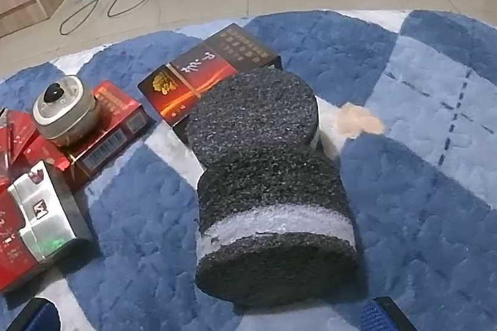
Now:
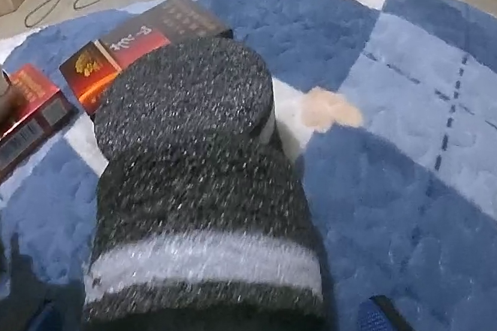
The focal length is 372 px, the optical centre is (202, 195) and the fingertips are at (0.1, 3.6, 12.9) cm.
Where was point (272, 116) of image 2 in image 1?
[317, 129]
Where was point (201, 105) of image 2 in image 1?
[269, 122]
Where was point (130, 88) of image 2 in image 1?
[213, 109]
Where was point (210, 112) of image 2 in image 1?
[276, 128]
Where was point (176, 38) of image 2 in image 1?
[237, 64]
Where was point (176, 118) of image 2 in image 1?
[251, 131]
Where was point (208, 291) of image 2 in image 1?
[290, 238]
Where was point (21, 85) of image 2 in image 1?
[103, 100]
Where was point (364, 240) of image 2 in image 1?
[385, 218]
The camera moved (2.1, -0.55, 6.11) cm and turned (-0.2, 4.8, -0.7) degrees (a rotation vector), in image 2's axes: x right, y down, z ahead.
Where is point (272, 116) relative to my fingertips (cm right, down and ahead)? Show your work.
Same point in image 1: (317, 129)
Lens distortion: small
Without the rotation = (317, 129) rotated by (0.2, -4.8, 0.7) degrees = (284, 130)
Disparity in y = 130 − 116 = 14 px
Pixels from centre = 130 − 195 = -65 px
Depth = (focal length × move down − pixels from centre × move ahead) / disparity = (372 × (-0.55) − (-65) × 6.11) / 14 = (-204.6 − (-397.15)) / 14 = 192.55 / 14 = 13.8 cm
Right of the camera = (x − centre x) × depth / focal length = (272 − 202) × 13.8 / 372 = 2.6 cm
Down from the camera = (y − centre y) × depth / focal length = (116 − 195) × 13.8 / 372 = -2.9 cm
Offset = (right, down, depth) − fingertips = (2.6, -2.9, 13.8) − (0.1, 3.6, 12.9) = (2.5, -6.5, 0.9) cm
Between the fingers? no
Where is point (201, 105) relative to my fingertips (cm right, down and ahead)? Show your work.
Same point in image 1: (269, 122)
Lens distortion: small
Without the rotation = (269, 122) rotated by (0.2, -4.8, 0.7) degrees = (238, 122)
Disparity in x = 238 − 201 = 37 px
Pixels from centre = 238 − 202 = 36 px
Depth = (focal length × move right − pixels from centre × move ahead) / disparity = (372 × 2.1 − 36 × 6.11) / 37 = (781.2 − 219.96) / 37 = 561.24 / 37 = 15.2 cm
Right of the camera = (x − centre x) × depth / focal length = (201 − 202) × 15.2 / 372 = 0.0 cm
Down from the camera = (y − centre y) × depth / focal length = (105 − 195) × 15.2 / 372 = -3.7 cm
Offset = (right, down, depth) − fingertips = (0.0, -3.7, 15.2) − (0.1, 3.6, 12.9) = (-0.1, -7.3, 2.3) cm
Between the fingers? no
